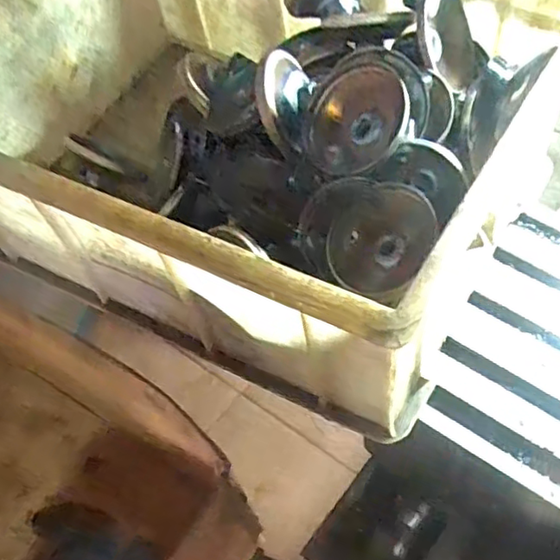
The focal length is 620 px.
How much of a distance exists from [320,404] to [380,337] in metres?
0.146

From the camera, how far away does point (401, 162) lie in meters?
0.457

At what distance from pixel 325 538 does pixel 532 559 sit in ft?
0.817

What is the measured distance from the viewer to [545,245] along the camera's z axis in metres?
0.549

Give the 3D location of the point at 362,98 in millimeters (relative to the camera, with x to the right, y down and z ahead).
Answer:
(61, -122, 456)

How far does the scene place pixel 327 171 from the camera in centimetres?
46.8

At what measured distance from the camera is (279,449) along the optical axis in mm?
1443

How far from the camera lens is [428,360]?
479 mm

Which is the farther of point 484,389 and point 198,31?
point 198,31

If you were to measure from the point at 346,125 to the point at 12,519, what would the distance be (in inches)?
23.35

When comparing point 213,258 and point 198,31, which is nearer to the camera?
point 213,258

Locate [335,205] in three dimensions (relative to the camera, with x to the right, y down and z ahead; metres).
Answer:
(0.043, -0.050, 0.459)

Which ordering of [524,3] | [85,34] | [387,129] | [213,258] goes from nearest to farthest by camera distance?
[213,258] < [387,129] < [524,3] < [85,34]

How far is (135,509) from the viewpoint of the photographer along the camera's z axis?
0.750m

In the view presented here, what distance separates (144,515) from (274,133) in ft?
1.654

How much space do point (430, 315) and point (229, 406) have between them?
3.619 feet

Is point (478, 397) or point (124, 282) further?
point (124, 282)

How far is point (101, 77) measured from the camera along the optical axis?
703mm

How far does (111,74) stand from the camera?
28.10 inches

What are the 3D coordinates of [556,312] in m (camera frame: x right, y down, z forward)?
(0.238, 0.028, 0.508)

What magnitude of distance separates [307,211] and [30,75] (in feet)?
1.046

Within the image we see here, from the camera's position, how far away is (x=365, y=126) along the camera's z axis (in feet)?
1.499

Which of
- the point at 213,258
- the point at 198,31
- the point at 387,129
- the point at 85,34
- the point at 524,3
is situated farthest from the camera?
the point at 198,31
